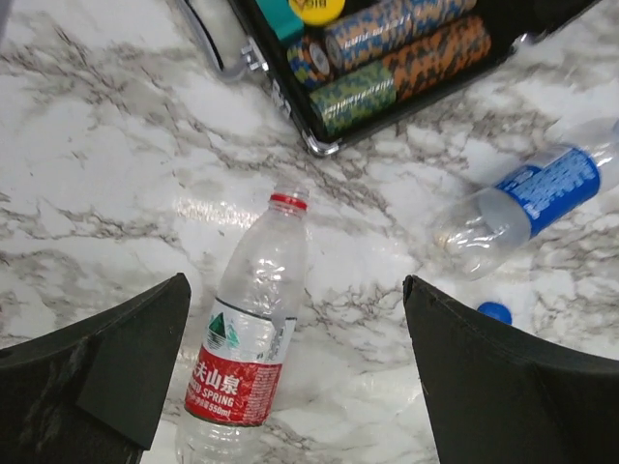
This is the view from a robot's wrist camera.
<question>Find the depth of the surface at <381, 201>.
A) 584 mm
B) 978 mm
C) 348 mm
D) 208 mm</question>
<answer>C</answer>
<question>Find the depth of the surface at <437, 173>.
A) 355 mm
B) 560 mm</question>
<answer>A</answer>
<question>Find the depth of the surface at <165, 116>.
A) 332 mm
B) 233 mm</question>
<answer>A</answer>
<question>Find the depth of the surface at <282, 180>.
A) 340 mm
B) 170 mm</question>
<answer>A</answer>
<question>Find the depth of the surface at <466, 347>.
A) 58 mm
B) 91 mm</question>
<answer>B</answer>
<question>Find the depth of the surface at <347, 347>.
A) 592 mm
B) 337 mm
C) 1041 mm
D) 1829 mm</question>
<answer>B</answer>
